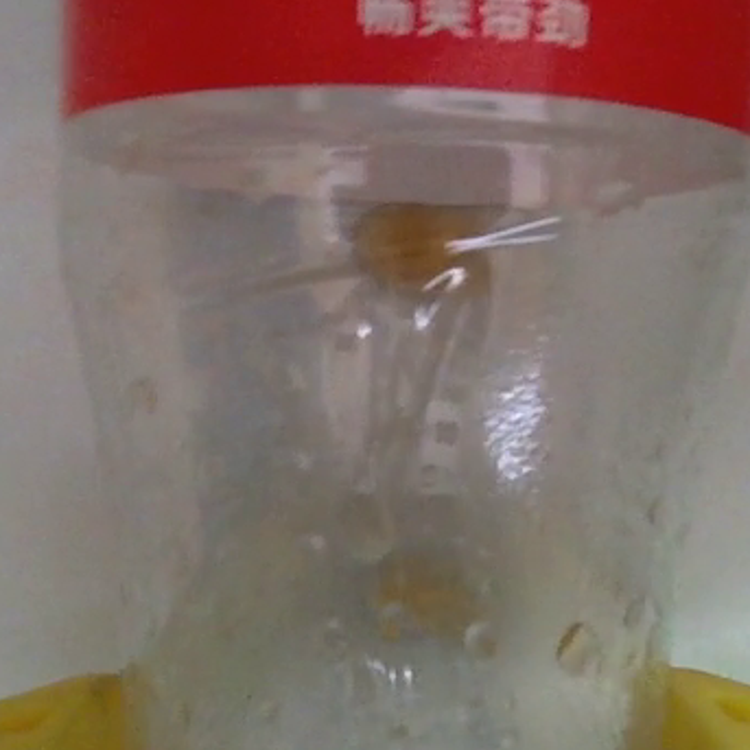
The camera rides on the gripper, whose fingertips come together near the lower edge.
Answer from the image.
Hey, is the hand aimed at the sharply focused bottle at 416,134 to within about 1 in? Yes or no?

No

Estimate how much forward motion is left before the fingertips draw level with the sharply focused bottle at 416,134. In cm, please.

2.9 cm

